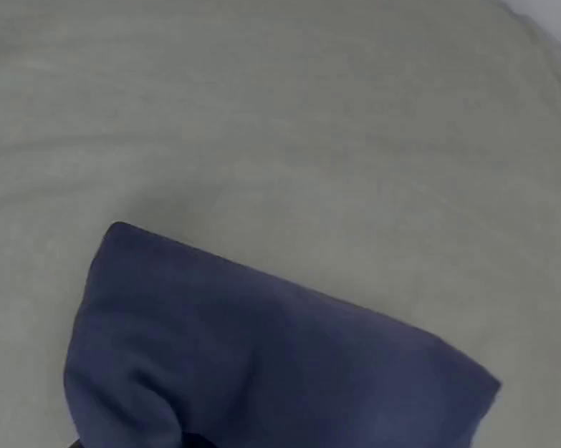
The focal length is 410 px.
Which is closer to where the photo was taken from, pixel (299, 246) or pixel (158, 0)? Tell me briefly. Pixel (299, 246), it seems.
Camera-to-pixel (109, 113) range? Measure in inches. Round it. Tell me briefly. Somewhere near 10 in.
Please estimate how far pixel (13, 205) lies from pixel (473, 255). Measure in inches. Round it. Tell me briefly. 12 in
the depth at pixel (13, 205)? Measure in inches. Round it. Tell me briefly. Somewhere near 8 in.
